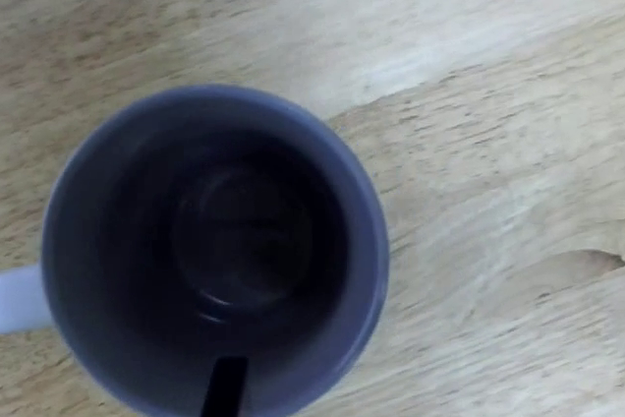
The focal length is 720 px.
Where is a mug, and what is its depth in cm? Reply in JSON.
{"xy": [215, 252], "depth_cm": 29.2}
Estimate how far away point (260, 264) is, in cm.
29.3
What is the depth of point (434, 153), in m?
0.30
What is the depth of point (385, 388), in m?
0.31
